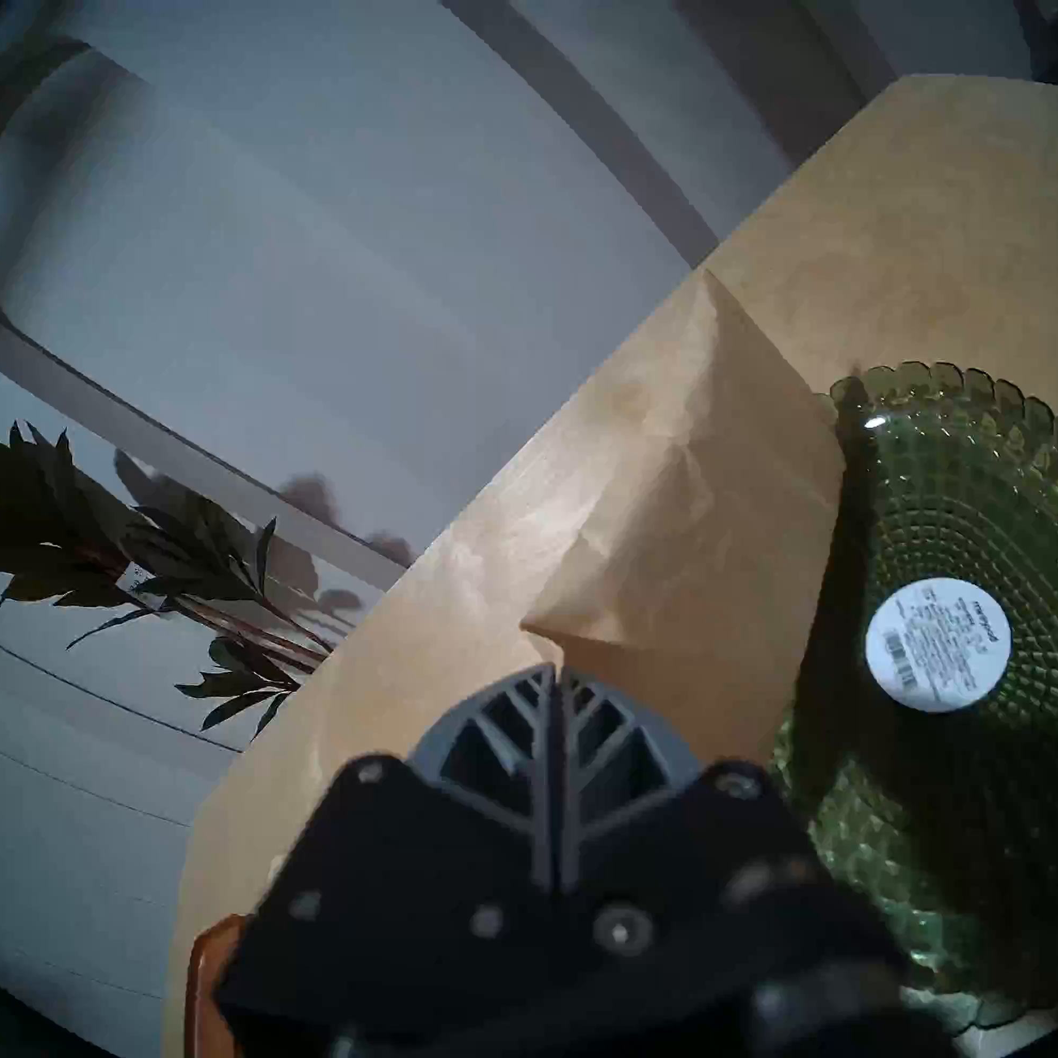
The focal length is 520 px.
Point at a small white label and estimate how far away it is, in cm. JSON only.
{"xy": [937, 644], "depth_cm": 15.3}
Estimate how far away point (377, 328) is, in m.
1.358
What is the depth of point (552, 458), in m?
0.400
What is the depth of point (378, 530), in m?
1.707
